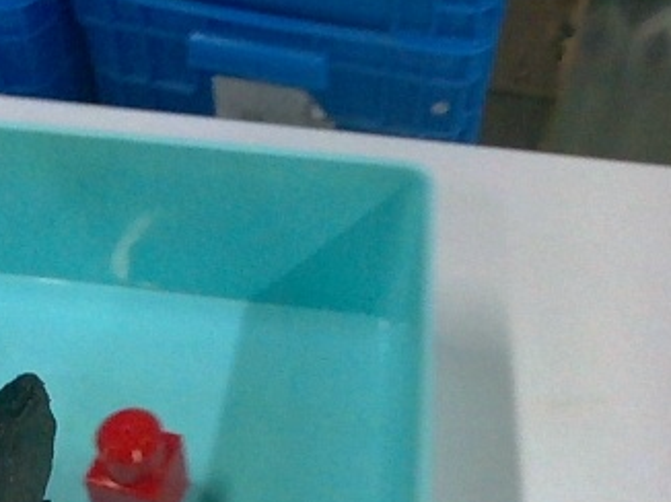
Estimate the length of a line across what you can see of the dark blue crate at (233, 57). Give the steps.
Actual size ≈ 30.5 cm
Opposite edges: (87, 43), (487, 83)
Size in the image = √((487 − 87)² + (83 − 43)²) = 402 px
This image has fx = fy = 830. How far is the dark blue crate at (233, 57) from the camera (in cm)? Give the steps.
Depth = focal length × actual size / size in the image = 830 × 30.5 / 402 = 63.0 cm
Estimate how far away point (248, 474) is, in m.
0.37
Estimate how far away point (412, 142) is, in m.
0.57
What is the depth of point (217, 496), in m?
0.36
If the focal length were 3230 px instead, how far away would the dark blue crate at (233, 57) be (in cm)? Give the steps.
Depth = focal length × actual size / size in the image = 3230 × 30.5 / 402 = 245.1 cm
